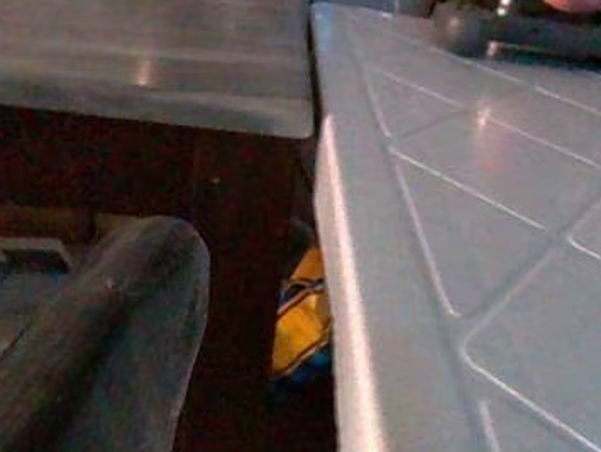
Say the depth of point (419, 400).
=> 0.191 m
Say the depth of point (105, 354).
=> 0.070 m
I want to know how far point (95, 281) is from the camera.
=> 0.080 m
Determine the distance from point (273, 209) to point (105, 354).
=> 0.348 m
